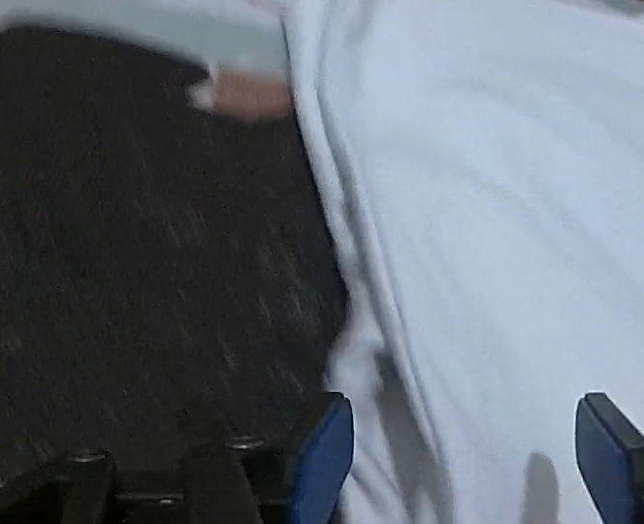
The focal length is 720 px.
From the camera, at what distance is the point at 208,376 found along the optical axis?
20.2 centimetres

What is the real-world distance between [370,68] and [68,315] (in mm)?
137

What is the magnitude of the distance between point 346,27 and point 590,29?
140 mm

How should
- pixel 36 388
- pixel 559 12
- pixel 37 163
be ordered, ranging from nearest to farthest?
1. pixel 36 388
2. pixel 37 163
3. pixel 559 12

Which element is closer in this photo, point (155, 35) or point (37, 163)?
point (37, 163)

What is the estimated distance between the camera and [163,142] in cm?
23.9

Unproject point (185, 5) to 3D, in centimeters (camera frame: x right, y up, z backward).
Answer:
(-5.7, 10.1, -27.6)

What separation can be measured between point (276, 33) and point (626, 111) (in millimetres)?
154

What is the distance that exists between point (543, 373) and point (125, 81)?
0.562 feet

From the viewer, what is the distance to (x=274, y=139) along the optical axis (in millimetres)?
253

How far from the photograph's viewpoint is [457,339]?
0.205 meters

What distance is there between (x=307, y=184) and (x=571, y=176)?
0.101 m

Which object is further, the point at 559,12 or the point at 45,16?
the point at 559,12

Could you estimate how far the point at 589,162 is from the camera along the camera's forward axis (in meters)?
0.272

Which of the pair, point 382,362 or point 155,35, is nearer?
point 382,362

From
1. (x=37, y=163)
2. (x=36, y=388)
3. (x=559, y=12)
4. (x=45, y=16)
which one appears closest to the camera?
(x=36, y=388)

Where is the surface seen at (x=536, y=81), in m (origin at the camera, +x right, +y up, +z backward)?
(0.086, 0.074, -0.283)

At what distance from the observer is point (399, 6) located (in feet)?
0.934

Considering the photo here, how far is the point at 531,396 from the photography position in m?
0.206

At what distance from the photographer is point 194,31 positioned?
0.270 meters

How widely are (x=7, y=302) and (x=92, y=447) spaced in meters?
0.048

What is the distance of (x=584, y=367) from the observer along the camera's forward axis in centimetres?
22.1

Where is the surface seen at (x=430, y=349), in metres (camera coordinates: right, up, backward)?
(0.029, -0.024, -0.198)
